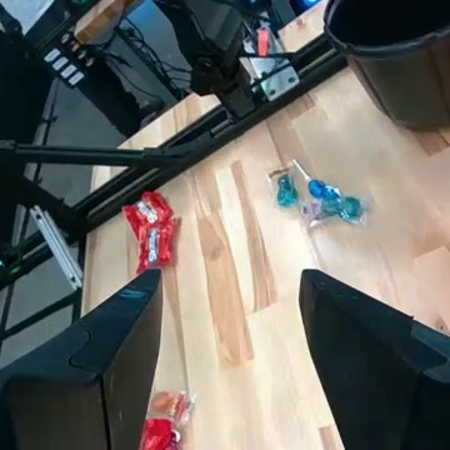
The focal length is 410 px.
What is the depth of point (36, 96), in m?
3.753
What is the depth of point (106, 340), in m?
0.067
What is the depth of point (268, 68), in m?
0.581
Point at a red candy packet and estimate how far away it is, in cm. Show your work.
Pixel: (150, 211)
Edges: (128, 222), (164, 201)
Apparent size = √((164 - 128)² + (222 - 201)²) = 42 px
Actual size ≈ 6.9 cm
Distance from the camera = focal length × actual size / apparent size = 410 × 6.9 / 42 = 67.4 cm
